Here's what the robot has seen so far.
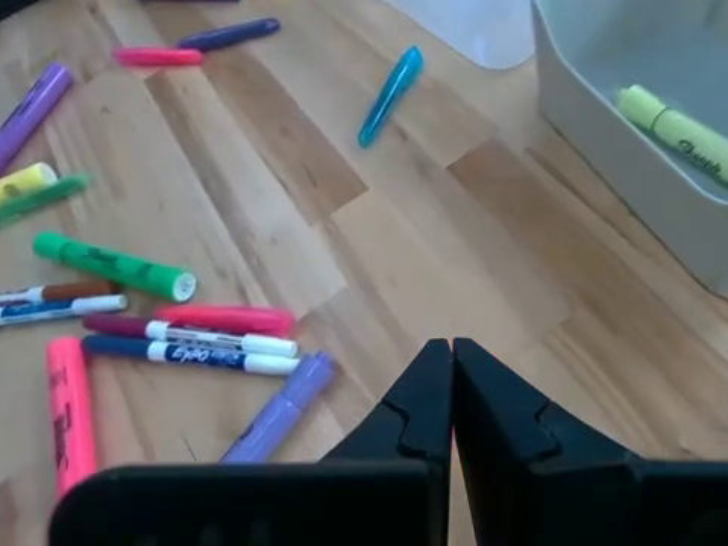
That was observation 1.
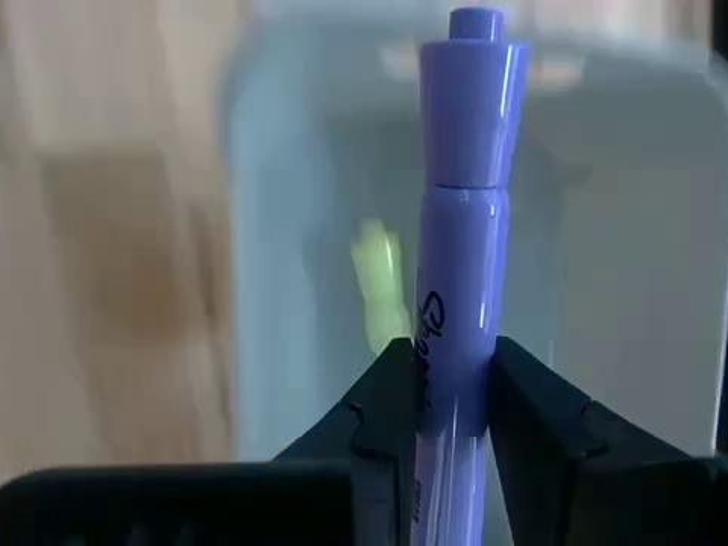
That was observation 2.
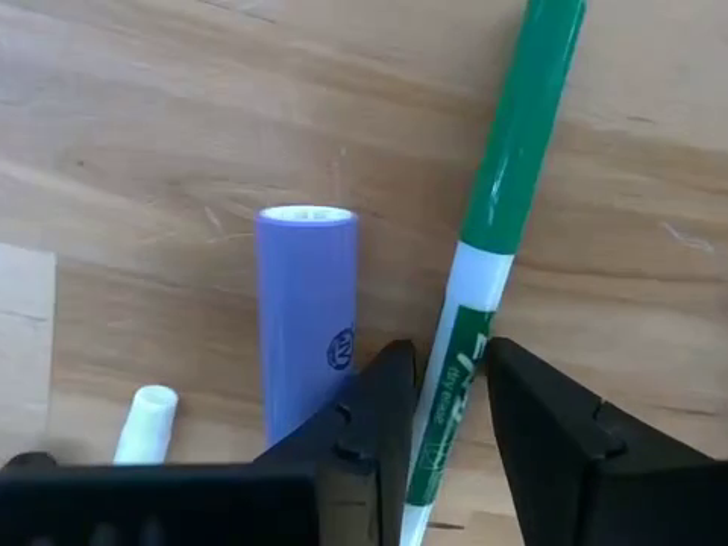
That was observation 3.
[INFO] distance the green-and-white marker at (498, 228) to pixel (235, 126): 5cm
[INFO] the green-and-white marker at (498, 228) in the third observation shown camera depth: 9cm
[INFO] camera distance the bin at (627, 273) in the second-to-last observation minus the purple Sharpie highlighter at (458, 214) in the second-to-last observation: 8cm
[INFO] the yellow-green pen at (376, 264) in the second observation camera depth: 17cm
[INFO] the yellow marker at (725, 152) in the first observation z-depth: 23cm
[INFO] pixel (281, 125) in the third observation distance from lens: 9cm
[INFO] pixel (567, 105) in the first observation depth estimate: 26cm
